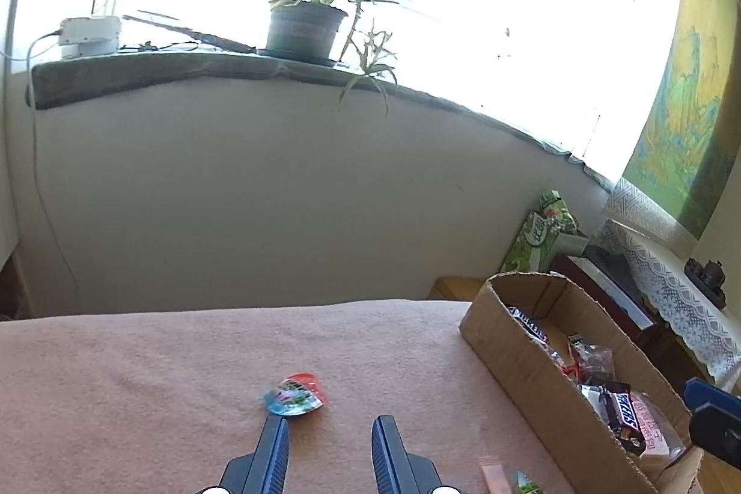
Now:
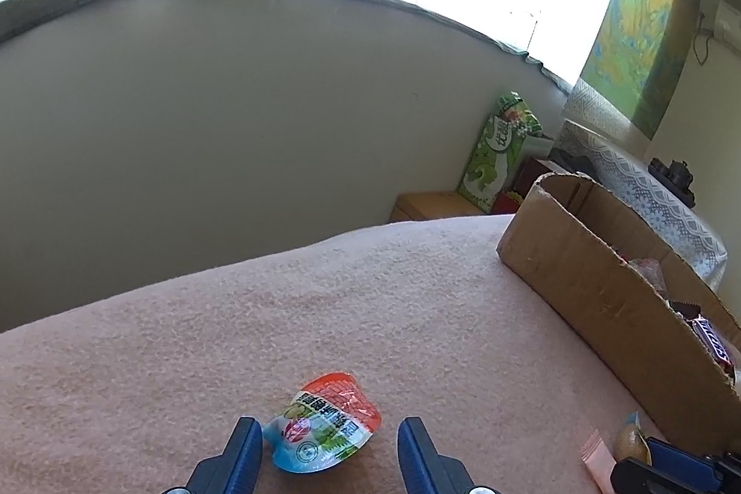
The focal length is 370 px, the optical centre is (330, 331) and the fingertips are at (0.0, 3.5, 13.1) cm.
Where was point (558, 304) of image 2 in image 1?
[494, 369]
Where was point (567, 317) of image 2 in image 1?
[499, 379]
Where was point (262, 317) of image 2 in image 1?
[281, 340]
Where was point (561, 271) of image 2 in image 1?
[495, 345]
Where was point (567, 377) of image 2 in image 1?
[479, 418]
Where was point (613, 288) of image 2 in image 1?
[526, 359]
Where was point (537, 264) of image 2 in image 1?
[481, 339]
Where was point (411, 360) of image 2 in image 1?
[363, 382]
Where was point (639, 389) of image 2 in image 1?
[546, 438]
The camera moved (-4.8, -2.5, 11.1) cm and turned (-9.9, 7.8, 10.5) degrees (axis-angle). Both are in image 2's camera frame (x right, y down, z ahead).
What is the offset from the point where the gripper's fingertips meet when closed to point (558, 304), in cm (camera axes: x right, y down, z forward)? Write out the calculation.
Same point in image 1: (494, 369)
Lens distortion: too large to triangulate
Depth by eye ≈ 20.7 cm
Right of the camera ≈ 14.8 cm
Down from the camera ≈ -1.7 cm
From the fingertips = (right, down, depth) - fingertips = (14.8, -1.7, 20.7) - (0.0, 3.5, 13.1) = (14.8, -5.2, 7.6) cm
If I closed now, would that point be between the fingertips? no
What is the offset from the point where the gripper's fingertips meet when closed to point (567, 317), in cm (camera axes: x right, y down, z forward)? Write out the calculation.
Same point in image 1: (499, 379)
Lens distortion: too large to triangulate
Depth by eye ≈ 20.5 cm
Right of the camera ≈ 15.4 cm
Down from the camera ≈ -0.9 cm
From the fingertips = (right, down, depth) - fingertips = (15.4, -0.9, 20.5) - (0.0, 3.5, 13.1) = (15.4, -4.4, 7.4) cm
If I closed now, would that point be between the fingertips? no
